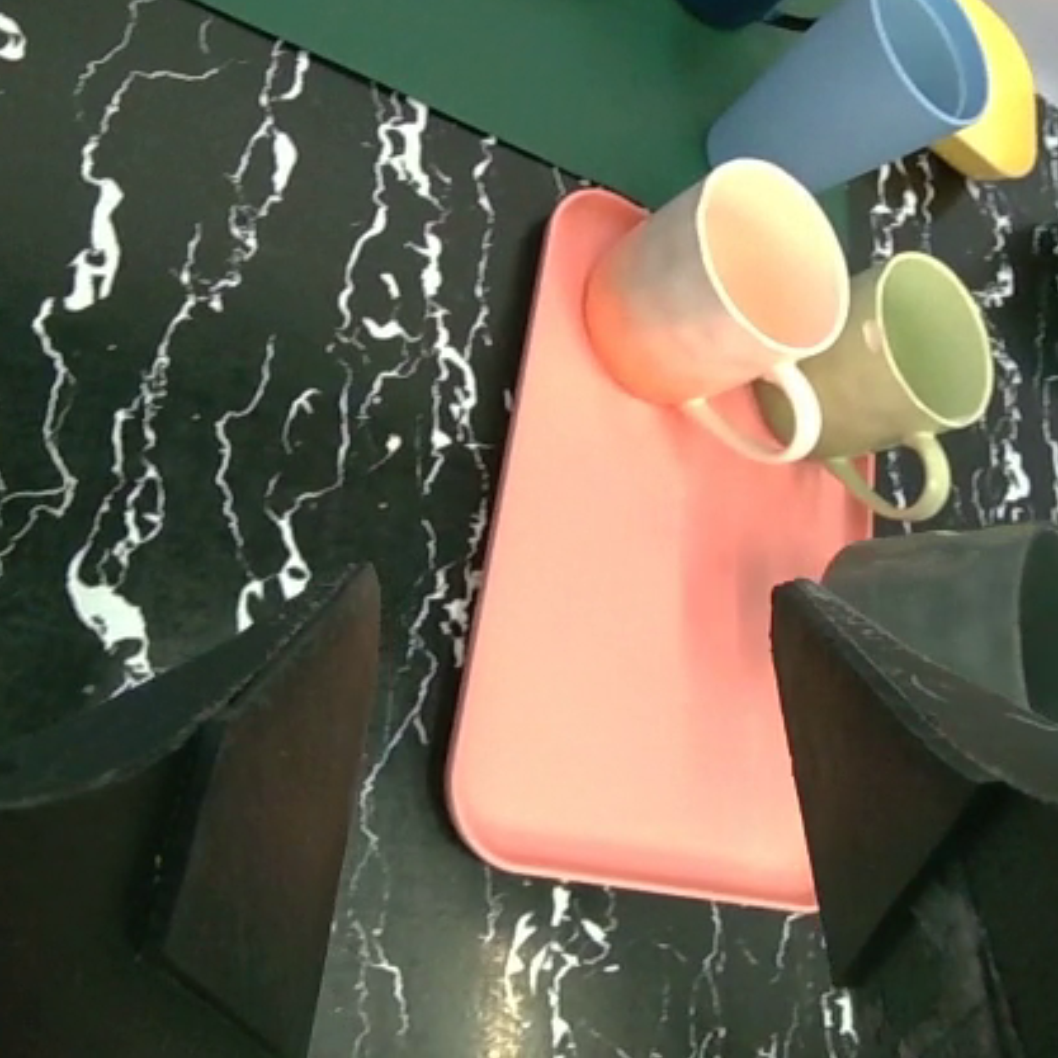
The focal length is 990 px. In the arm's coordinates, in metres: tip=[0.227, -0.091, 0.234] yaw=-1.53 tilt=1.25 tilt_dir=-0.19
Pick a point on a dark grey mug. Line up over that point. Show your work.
Dark grey mug: at (993, 600)
Going straight down, the gripper lands at: (193, 697)
Offset right in the picture: about 0.236 m
Offset up in the picture: about 0.038 m
Picture right, in the arm's axes = (cos(yaw), sin(yaw)) = (cos(-1.53), sin(-1.53)) = (0.041, -0.999)
Picture up, in the arm's axes = (-sin(yaw), cos(yaw)) = (0.999, 0.041)
Move = offset right * picture right + offset up * picture up = 0.236 * (0.041, -0.999) + 0.038 * (0.999, 0.041) = (0.048, -0.234) m
Target = tip + move = (0.227, -0.091) + (0.048, -0.234) = (0.275, -0.325) m
Distance to move = sqrt(0.048^2 + (-0.234)^2) = 0.239 m
Lined up to begin with (within 0.02 m)? 0.239 >= 0.02, so no
